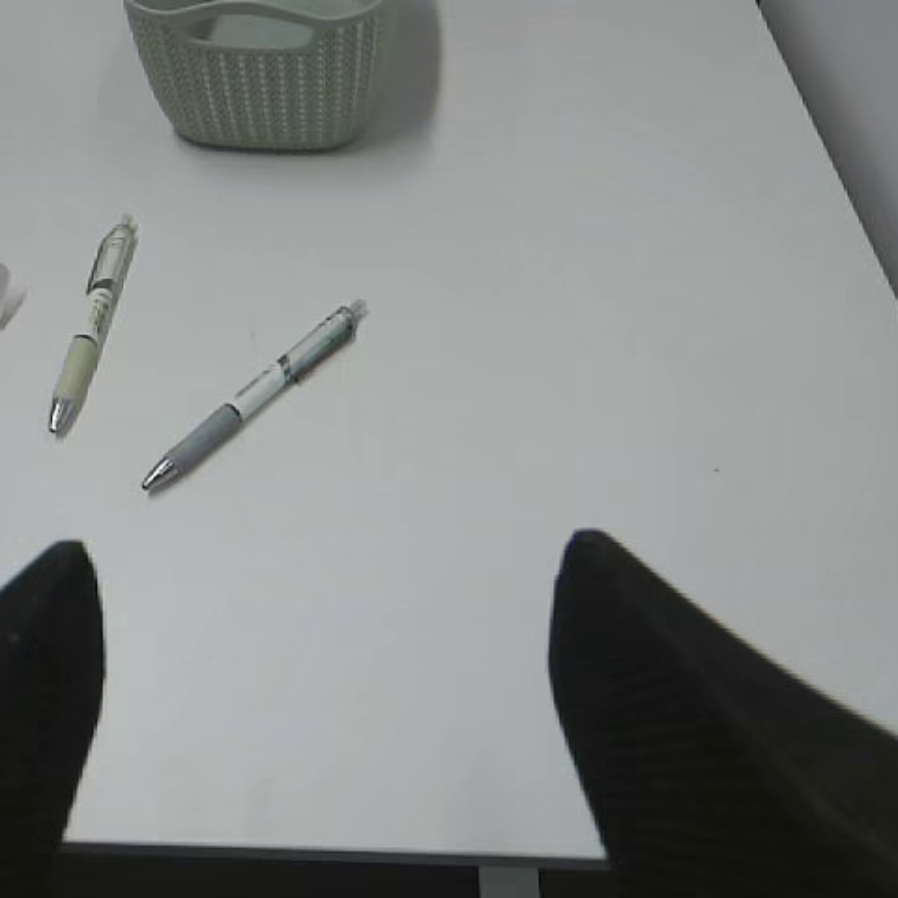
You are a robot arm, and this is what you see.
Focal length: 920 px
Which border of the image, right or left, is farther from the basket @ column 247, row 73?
right
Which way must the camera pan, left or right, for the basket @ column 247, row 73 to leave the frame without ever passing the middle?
right
